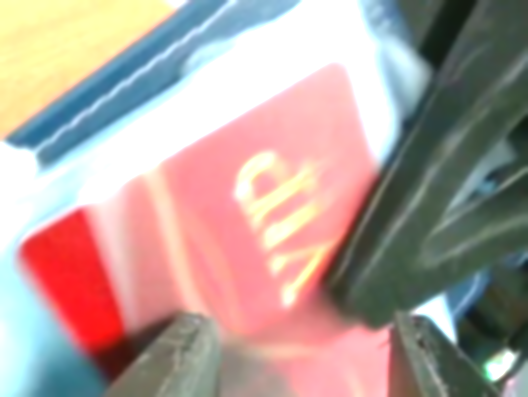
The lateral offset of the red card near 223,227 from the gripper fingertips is 1.1cm left.
